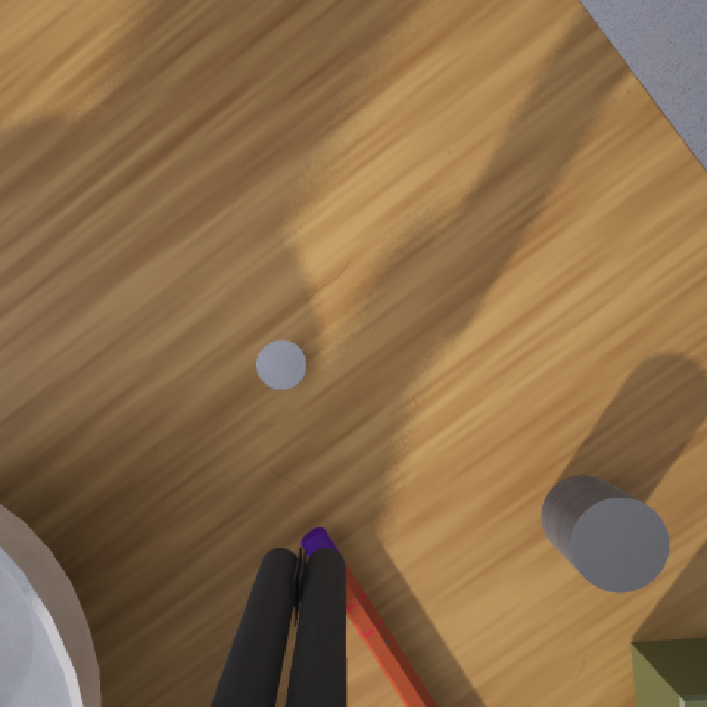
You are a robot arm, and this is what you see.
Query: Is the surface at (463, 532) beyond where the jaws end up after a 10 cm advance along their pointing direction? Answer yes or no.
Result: no
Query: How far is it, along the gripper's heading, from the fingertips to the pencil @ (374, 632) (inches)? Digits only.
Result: 1.2
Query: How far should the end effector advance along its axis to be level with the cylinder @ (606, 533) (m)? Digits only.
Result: 0.015
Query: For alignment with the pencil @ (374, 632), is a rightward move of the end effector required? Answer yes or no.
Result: yes
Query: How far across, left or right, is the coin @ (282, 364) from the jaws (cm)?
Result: 1.1 to the left
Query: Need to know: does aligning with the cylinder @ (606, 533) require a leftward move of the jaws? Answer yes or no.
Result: no
